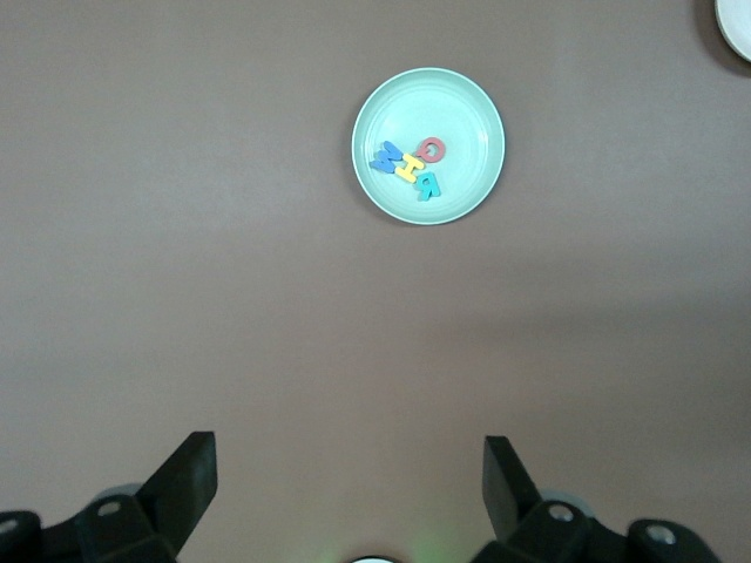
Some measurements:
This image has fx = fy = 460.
The real-world width of the mint-green plate @ column 420, row 104 is close to 7.8 inches.
By my estimate, the mint-green plate @ column 420, row 104 is 23.6 inches from the camera.
